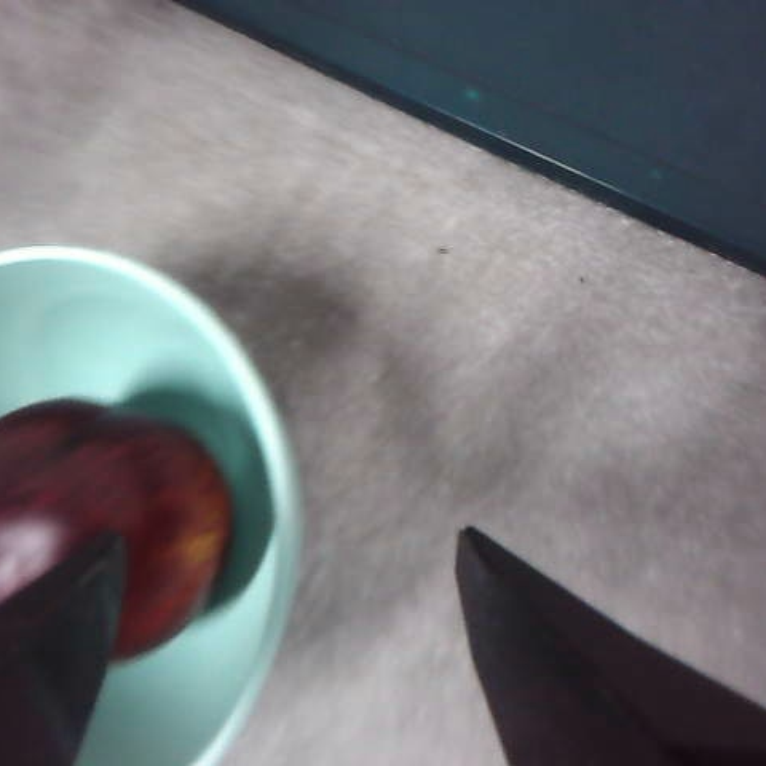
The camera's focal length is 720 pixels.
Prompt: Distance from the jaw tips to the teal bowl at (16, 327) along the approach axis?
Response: Only counting the approach direction, the teal bowl at (16, 327) is forward of the fingertip plane by 7.1cm.

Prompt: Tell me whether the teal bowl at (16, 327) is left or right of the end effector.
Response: Relative to my fingers, the teal bowl at (16, 327) is on my left.

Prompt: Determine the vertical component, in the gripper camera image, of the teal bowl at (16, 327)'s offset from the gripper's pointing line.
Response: In the wrist camera image, the vertical offset of the teal bowl at (16, 327) from the gripper's pointing line is 1.9cm up.

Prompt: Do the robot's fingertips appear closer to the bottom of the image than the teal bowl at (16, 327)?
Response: Yes.

